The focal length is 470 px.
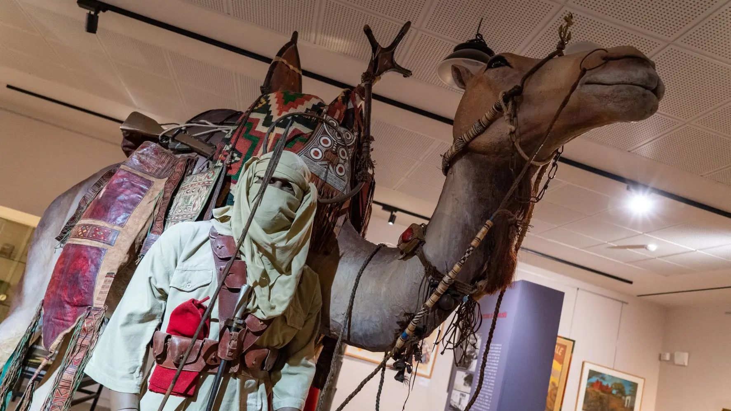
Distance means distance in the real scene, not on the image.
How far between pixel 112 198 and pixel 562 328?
688 centimetres

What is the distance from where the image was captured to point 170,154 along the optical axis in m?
2.25

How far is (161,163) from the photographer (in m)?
2.19

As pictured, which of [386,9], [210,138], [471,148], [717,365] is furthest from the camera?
[717,365]

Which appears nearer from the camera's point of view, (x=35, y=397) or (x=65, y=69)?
(x=35, y=397)

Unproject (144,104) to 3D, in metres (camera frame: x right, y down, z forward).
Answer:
(-2.49, -1.14, 5.27)

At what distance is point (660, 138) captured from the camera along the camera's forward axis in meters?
3.43

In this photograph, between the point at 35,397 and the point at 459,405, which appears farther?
the point at 459,405

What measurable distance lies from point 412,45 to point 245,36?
4.16 ft

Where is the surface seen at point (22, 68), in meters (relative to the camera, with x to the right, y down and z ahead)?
(-3.70, -1.48, 5.03)

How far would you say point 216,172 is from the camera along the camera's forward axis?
6.18 ft

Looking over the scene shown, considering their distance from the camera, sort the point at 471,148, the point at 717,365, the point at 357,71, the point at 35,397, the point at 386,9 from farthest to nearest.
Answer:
the point at 717,365
the point at 357,71
the point at 386,9
the point at 35,397
the point at 471,148

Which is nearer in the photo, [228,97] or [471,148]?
[471,148]

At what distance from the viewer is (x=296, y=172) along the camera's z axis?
141 centimetres

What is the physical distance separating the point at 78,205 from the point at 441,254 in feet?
6.71

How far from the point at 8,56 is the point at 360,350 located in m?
5.30

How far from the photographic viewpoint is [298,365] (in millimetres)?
1451

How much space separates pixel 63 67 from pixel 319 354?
4625 mm

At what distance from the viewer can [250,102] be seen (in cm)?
461

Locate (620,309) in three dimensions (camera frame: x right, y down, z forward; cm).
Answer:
(410, 167, 749)

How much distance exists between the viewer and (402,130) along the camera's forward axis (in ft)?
13.9

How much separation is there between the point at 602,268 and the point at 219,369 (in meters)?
6.56

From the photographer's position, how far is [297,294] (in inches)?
57.2
